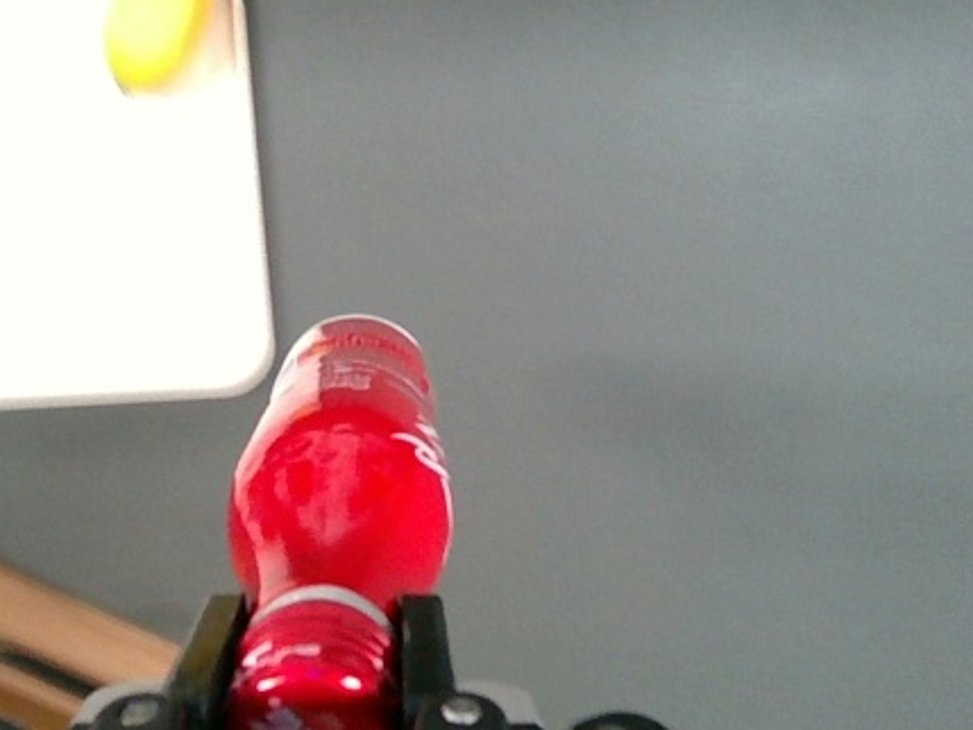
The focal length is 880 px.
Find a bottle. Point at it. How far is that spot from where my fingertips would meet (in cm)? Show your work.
Where the fingertips would meet: at (311, 644), depth ≈ 15.5 cm
Bottle: at (339, 490), depth ≈ 16.8 cm
Forward = object depth - fingertip depth = 16.8 - 15.5 = 1.3 cm
Right of the fingertips ≈ 0.4 cm
Down from the fingertips ≈ -2.5 cm
Straight-line distance = √(forward² + right² + down²) = √(1.3² + 0.4² + (-2.5)²) = 2.8 cm
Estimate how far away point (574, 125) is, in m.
0.531
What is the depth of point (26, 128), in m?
0.536
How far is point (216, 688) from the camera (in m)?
0.130
